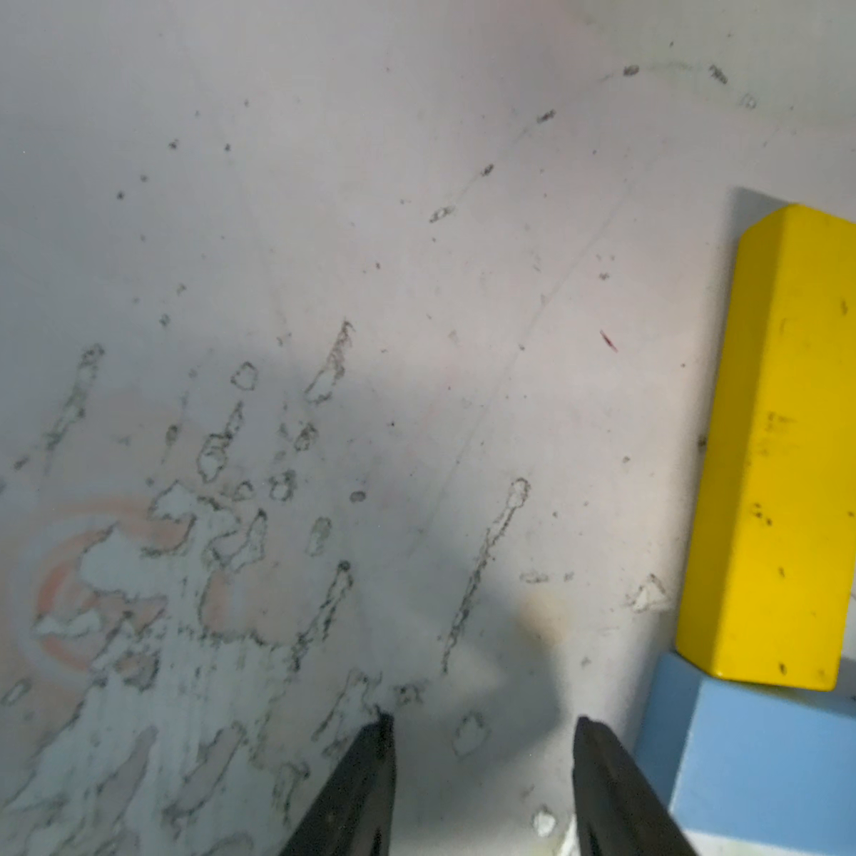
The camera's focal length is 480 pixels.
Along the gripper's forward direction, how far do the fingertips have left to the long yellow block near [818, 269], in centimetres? 3.9 centimetres
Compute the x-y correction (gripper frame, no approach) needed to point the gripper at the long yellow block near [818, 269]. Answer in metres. Right 0.067 metres; up 0.074 metres
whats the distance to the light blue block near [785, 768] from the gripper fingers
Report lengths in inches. 2.4 inches
